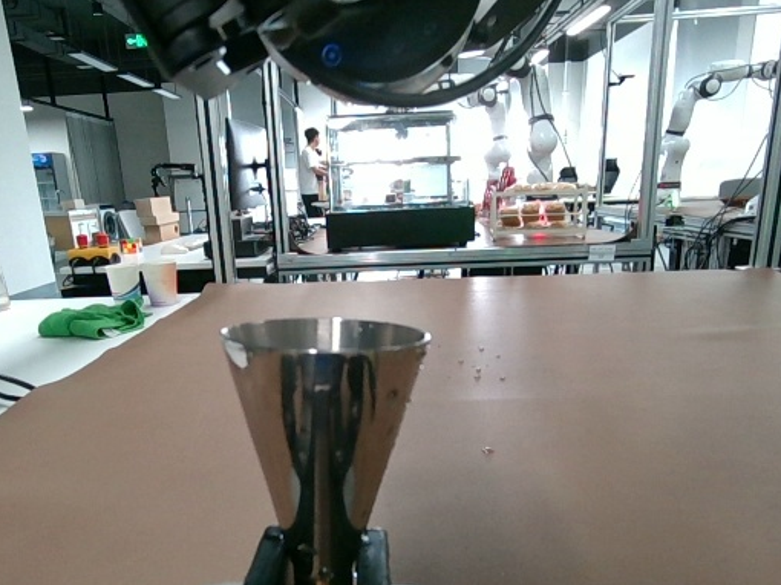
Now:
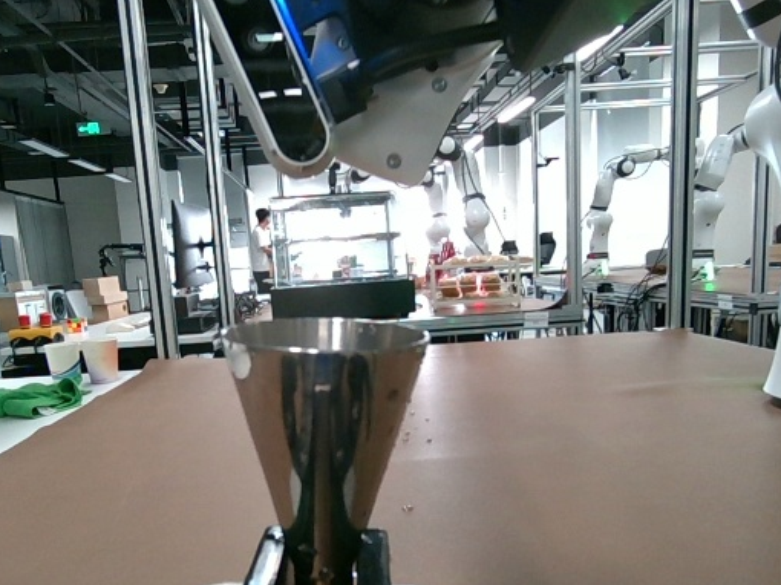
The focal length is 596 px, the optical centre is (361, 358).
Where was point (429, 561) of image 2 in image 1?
[515, 508]
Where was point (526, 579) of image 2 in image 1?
[620, 534]
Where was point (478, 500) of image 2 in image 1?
[560, 445]
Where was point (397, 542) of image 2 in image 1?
[479, 486]
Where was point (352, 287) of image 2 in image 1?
[410, 213]
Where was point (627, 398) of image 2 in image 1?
[712, 343]
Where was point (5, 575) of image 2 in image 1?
[89, 497]
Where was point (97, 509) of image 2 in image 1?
[170, 435]
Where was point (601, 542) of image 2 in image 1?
[698, 499]
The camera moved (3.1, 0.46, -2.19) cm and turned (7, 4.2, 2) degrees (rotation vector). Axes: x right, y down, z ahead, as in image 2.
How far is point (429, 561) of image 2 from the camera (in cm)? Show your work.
In image 1: (515, 508)
Lens distortion: small
With the camera's turn undone = (515, 508) rotated by (-7, -4.2, -2) degrees = (481, 580)
Parallax in x = 481 − 429 = 52 px
Pixels from centre = 481 − 361 = 120 px
Depth = (focal length × move right − pixels from centre × move ahead) ÷ parallax = (596 × 3.1 − 120 × (-2.19)) ÷ 52 = (1847.6 − (-262.8)) ÷ 52 = 2110.4 ÷ 52 = 40.6 cm
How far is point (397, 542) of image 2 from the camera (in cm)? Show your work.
In image 1: (479, 486)
Lens distortion: small
With the camera's turn undone = (479, 486) rotated by (-7, -4.2, -2) degrees = (443, 559)
Parallax in x = 443 − 397 = 46 px
Pixels from centre = 443 − 361 = 82 px
Depth = (focal length × move right − pixels from centre × move ahead) ÷ parallax = (596 × 3.1 − 82 × (-2.19)) ÷ 46 = (1847.6 − (-179.58)) ÷ 46 = 2027.18 ÷ 46 = 44.1 cm
